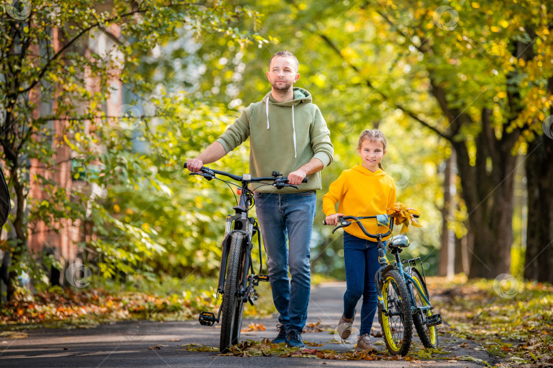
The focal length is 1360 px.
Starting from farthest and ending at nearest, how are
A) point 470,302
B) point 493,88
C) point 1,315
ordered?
point 493,88 → point 470,302 → point 1,315

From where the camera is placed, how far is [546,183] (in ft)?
83.3

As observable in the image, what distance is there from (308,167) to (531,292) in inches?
493

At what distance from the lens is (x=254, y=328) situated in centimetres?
1391

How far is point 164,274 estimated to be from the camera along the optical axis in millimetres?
27453

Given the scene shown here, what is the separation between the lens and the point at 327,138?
10.5m

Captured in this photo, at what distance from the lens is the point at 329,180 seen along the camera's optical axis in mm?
58437

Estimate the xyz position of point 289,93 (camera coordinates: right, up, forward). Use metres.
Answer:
(0.10, 0.71, 10.62)

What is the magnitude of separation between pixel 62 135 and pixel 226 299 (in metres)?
7.19

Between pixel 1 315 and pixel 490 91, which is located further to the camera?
pixel 490 91

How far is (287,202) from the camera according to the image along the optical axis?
407 inches

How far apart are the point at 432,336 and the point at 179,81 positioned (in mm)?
29937

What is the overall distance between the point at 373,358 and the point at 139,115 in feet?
24.0

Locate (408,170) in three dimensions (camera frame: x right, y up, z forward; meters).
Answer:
(6.16, 0.62, 63.25)

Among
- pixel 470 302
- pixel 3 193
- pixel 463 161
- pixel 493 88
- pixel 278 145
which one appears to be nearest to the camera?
pixel 3 193

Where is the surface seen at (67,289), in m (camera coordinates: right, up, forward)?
(-2.91, -1.47, 18.86)

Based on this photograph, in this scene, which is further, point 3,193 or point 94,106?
point 94,106

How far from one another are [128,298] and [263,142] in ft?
28.2

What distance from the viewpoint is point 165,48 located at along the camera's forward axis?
4412 centimetres

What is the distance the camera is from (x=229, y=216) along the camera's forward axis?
9.86m

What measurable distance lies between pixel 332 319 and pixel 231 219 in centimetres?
764

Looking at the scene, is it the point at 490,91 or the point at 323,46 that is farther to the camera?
the point at 323,46

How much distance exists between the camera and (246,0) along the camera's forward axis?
112ft
